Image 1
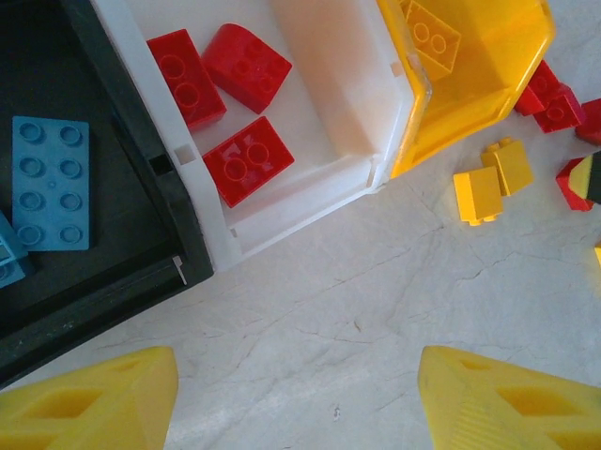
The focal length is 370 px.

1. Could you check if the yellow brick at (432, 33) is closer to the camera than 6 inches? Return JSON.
{"answer": false}
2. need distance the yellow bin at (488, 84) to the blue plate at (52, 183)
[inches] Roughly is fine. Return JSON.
{"answer_in": 11}
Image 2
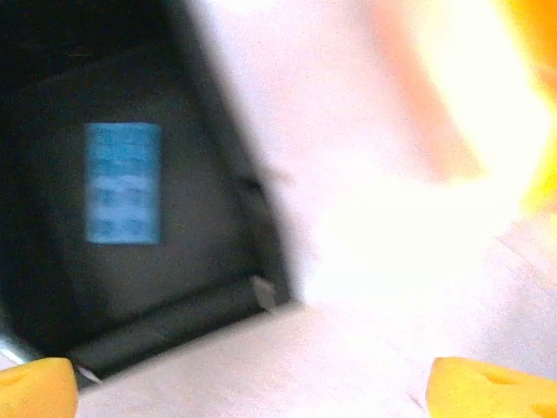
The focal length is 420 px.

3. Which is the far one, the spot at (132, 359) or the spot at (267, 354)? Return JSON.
{"answer": "spot at (267, 354)"}
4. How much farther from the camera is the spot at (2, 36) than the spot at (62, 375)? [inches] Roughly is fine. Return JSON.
{"answer_in": 4}
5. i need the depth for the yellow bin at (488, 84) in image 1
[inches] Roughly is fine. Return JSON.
{"answer_in": 10}
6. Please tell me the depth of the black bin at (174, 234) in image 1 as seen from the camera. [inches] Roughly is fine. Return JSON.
{"answer_in": 7}
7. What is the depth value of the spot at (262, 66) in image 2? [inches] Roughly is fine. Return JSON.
{"answer_in": 10}
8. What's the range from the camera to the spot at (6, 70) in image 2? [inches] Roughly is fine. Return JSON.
{"answer_in": 8}
